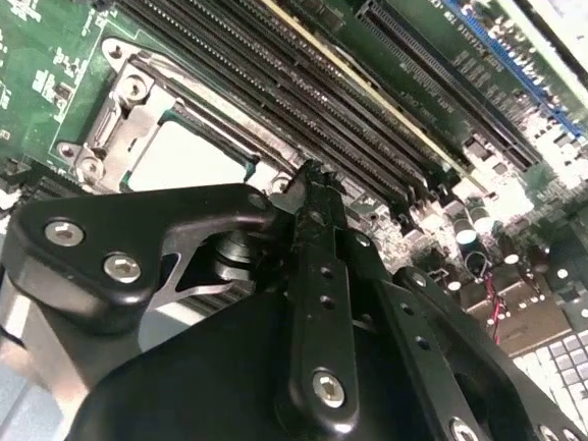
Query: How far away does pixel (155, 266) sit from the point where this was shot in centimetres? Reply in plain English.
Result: The distance between the lens and pixel (155, 266) is 7.3 cm.
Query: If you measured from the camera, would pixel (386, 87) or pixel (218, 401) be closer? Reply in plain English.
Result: Comparing how far pixel (386, 87) and pixel (218, 401) are from the camera, the nearer is pixel (218, 401).
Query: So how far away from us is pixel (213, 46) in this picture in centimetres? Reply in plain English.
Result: The range from the camera to pixel (213, 46) is 13.9 cm.
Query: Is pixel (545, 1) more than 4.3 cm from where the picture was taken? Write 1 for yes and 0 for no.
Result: 1
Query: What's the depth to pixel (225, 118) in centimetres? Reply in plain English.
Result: In this image, the depth of pixel (225, 118) is roughly 15.9 cm.
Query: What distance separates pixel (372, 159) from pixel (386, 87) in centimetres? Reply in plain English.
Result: From pixel (372, 159) to pixel (386, 87) it is 2.9 cm.
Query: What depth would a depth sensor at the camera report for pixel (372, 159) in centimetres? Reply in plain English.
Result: The estimated depth of pixel (372, 159) from the camera is 16.3 cm.
